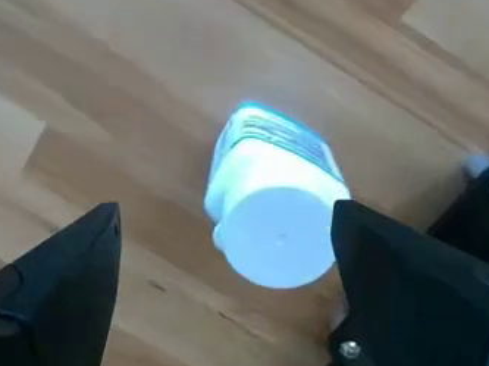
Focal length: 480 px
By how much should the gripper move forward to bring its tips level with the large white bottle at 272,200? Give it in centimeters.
about 3.8 centimeters
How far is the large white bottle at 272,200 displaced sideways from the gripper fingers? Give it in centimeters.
right: 1.6 centimeters
